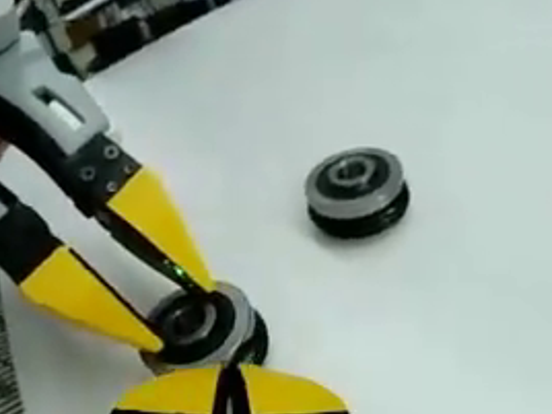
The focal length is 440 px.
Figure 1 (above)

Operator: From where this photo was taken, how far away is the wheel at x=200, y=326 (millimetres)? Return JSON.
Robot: {"value_mm": 137}
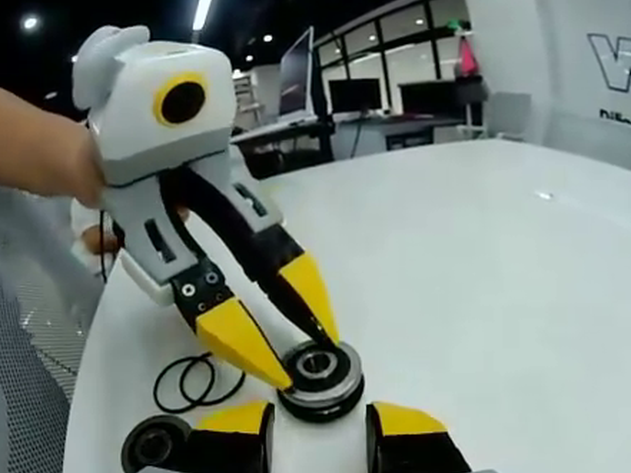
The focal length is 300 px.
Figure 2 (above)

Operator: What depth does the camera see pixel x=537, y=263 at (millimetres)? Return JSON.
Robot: {"value_mm": 208}
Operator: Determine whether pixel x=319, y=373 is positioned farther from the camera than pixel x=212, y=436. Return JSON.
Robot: {"value": true}
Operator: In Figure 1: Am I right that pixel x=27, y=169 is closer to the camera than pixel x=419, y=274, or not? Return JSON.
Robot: {"value": false}
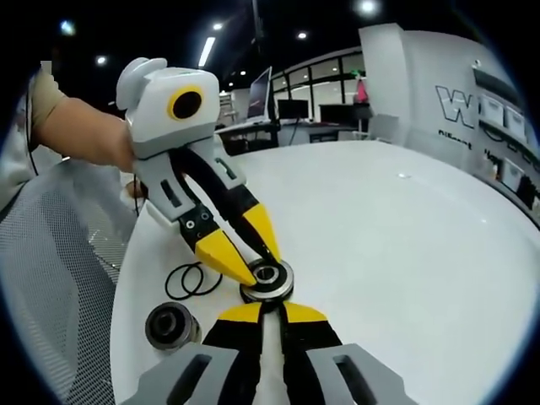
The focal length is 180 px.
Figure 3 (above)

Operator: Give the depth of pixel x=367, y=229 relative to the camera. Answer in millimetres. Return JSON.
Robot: {"value_mm": 195}
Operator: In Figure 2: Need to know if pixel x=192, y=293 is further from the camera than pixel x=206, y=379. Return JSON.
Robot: {"value": false}
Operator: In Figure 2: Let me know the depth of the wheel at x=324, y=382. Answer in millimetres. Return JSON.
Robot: {"value_mm": 125}
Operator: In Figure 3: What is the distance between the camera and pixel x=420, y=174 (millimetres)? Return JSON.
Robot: {"value_mm": 359}
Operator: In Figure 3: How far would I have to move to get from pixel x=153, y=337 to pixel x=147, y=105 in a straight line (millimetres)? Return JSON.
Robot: {"value_mm": 155}
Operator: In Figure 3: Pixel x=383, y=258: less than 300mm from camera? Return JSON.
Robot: {"value": true}
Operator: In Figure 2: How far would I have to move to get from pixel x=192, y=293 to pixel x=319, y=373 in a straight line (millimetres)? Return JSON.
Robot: {"value_mm": 68}
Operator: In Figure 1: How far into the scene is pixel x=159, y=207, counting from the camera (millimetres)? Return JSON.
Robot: {"value_mm": 143}
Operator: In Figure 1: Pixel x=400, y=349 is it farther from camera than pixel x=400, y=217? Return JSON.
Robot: {"value": false}
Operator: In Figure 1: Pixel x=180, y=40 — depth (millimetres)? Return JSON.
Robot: {"value_mm": 551}
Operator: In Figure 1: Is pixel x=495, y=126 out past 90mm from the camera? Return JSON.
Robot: {"value": true}
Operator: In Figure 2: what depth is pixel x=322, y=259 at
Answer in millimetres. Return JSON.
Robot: {"value_mm": 271}
